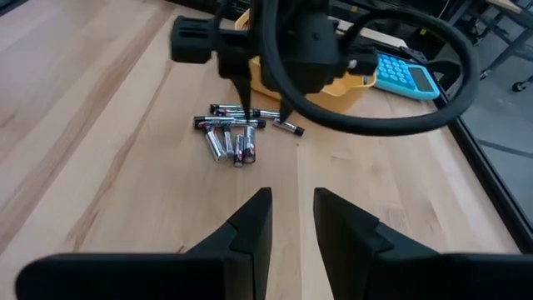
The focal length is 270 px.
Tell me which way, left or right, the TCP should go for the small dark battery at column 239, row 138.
left
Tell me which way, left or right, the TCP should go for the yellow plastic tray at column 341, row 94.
right
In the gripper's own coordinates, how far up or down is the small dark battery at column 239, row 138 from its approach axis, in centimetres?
4.6 down
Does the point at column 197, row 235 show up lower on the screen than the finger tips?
yes
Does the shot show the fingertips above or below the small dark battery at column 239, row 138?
below
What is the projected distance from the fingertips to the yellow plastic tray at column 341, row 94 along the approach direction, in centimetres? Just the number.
27.9
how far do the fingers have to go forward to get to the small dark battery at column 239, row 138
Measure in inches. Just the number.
8.5
